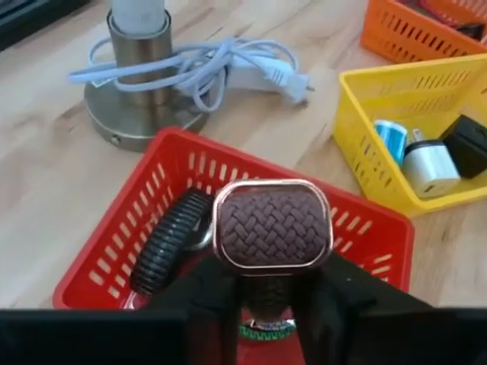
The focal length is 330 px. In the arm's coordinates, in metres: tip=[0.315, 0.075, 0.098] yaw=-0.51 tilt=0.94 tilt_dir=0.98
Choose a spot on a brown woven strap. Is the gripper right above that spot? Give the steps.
Brown woven strap: at (271, 225)
Spot straight below the gripper: (266, 242)
Gap right in the picture ~ -0.006 m
Gap up in the picture ~ -0.014 m (measured in the arm's xy plane; from this camera angle, the point appears above the landing spot)
Picture right, in the arm's axes = (cos(yaw), sin(yaw)) = (cos(-0.51), sin(-0.51)) = (0.873, -0.488)
Picture up, in the arm's axes = (-sin(yaw), cos(yaw)) = (0.488, 0.873)
Move = gap right * picture right + gap up * picture up = -0.006 * (0.873, -0.488) + (-0.014) * (0.488, 0.873) = (-0.012, -0.009) m
Target = tip + move = (0.315, 0.075) + (-0.012, -0.009) = (0.303, 0.066) m
Length of the move = sqrt((-0.012)**2 + (-0.009)**2) = 0.015 m
Lined up (within 0.02 m)? 0.015 < 0.02, so yes
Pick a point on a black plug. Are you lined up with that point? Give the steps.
Black plug: at (475, 142)
Spot straight below the gripper: (266, 242)
Gap right in the picture ~ 0.181 m
Gap up in the picture ~ 0.119 m
Picture right, in the arm's axes = (cos(yaw), sin(yaw)) = (cos(-0.51), sin(-0.51)) = (0.873, -0.488)
Picture up, in the arm's axes = (-sin(yaw), cos(yaw)) = (0.488, 0.873)
Move = gap right * picture right + gap up * picture up = 0.181 * (0.873, -0.488) + 0.119 * (0.488, 0.873) = (0.216, 0.016) m
Target = tip + move = (0.315, 0.075) + (0.216, 0.016) = (0.531, 0.091) m
Length of the move = sqrt(0.216**2 + 0.016**2) = 0.217 m
Lined up (within 0.02 m)? 0.217 >= 0.02, so no
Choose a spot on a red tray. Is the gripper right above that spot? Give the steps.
Red tray: at (112, 266)
Spot straight below the gripper: (266, 242)
Gap right in the picture ~ -0.068 m
Gap up in the picture ~ 0.016 m (measured in the arm's xy plane; from this camera angle, the point appears below the landing spot)
Picture right, in the arm's axes = (cos(yaw), sin(yaw)) = (cos(-0.51), sin(-0.51)) = (0.873, -0.488)
Picture up, in the arm's axes = (-sin(yaw), cos(yaw)) = (0.488, 0.873)
Move = gap right * picture right + gap up * picture up = -0.068 * (0.873, -0.488) + 0.016 * (0.488, 0.873) = (-0.052, 0.047) m
Target = tip + move = (0.315, 0.075) + (-0.052, 0.047) = (0.263, 0.122) m
Length of the move = sqrt((-0.052)**2 + 0.047**2) = 0.070 m
Lined up (within 0.02 m)? 0.070 >= 0.02, so no
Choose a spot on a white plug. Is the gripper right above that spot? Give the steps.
White plug: at (431, 166)
Spot straight below the gripper: (266, 242)
Gap right in the picture ~ 0.141 m
Gap up in the picture ~ 0.097 m
Picture right, in the arm's axes = (cos(yaw), sin(yaw)) = (cos(-0.51), sin(-0.51)) = (0.873, -0.488)
Picture up, in the arm's axes = (-sin(yaw), cos(yaw)) = (0.488, 0.873)
Move = gap right * picture right + gap up * picture up = 0.141 * (0.873, -0.488) + 0.097 * (0.488, 0.873) = (0.170, 0.016) m
Target = tip + move = (0.315, 0.075) + (0.170, 0.016) = (0.485, 0.091) m
Length of the move = sqrt(0.170**2 + 0.016**2) = 0.171 m
Lined up (within 0.02 m)? 0.171 >= 0.02, so no
